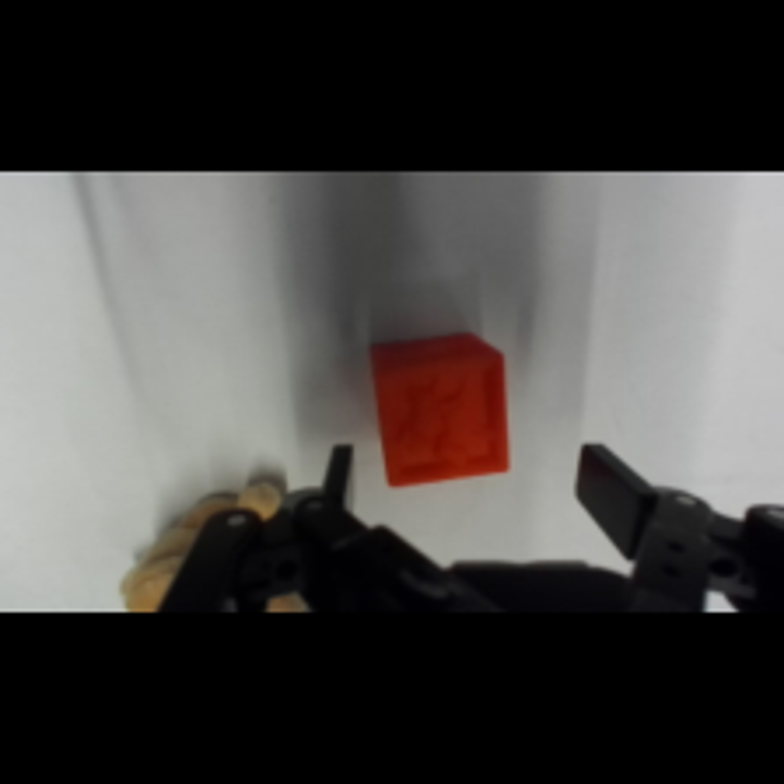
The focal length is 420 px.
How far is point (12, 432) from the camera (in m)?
0.217
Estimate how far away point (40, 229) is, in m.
0.192
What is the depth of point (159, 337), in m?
0.209
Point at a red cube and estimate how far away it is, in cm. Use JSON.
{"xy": [442, 400], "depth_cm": 17.9}
